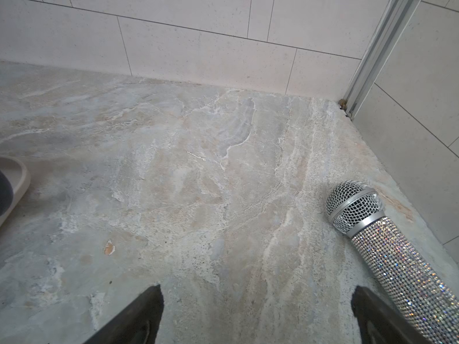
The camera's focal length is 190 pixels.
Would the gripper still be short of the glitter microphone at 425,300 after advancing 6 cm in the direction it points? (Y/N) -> N
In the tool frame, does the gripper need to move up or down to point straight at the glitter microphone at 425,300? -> Down
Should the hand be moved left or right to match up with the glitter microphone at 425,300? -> Right
